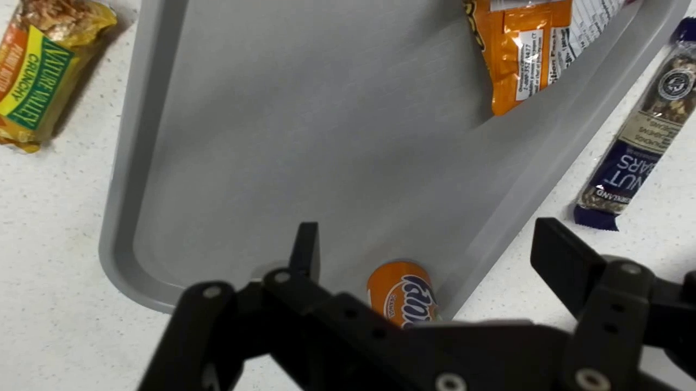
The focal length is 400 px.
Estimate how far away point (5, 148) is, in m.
0.29
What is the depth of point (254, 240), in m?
0.34
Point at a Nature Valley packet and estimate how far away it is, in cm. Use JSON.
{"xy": [41, 82], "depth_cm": 24.4}
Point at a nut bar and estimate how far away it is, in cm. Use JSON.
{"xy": [637, 138], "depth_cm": 28.9}
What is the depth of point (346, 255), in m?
0.34
